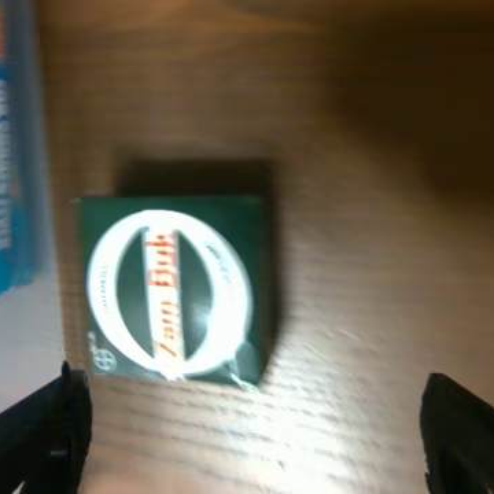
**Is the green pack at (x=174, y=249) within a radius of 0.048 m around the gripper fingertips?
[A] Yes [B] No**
[B] No

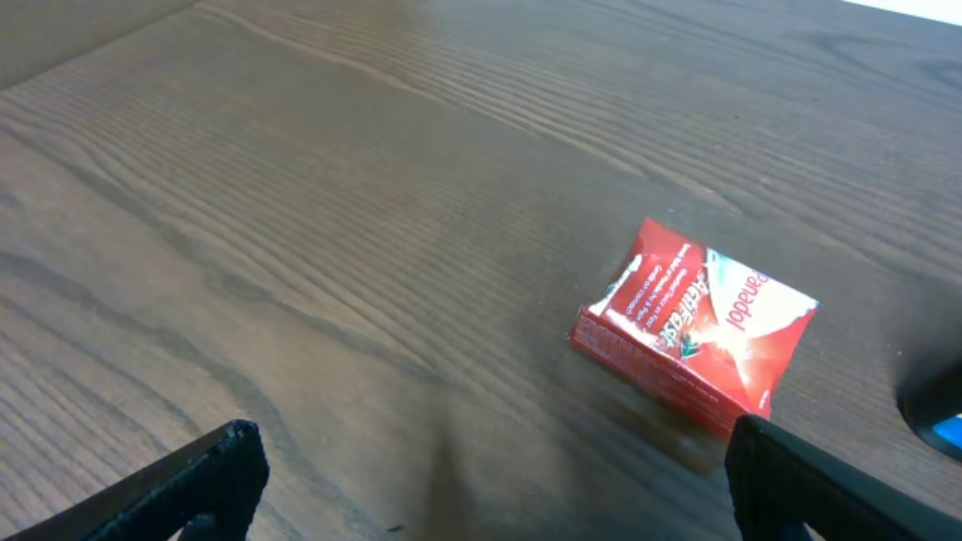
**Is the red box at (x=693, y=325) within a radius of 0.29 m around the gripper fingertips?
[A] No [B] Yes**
[B] Yes

